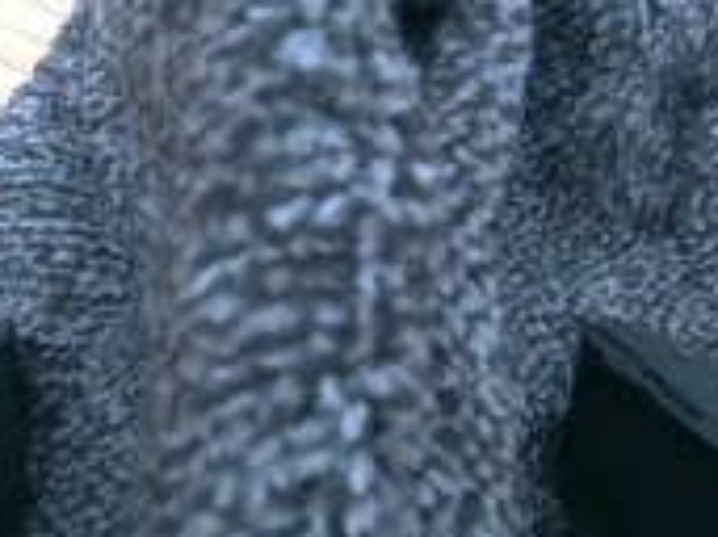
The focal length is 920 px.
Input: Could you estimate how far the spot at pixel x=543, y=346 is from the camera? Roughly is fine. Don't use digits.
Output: Ten centimetres
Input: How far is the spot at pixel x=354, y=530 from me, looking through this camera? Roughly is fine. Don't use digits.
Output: Four centimetres
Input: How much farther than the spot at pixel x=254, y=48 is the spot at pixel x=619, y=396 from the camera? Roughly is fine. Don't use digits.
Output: Three centimetres
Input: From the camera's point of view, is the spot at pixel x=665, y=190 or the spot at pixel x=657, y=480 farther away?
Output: The spot at pixel x=665, y=190
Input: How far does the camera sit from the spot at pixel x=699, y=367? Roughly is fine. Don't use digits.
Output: Eight centimetres
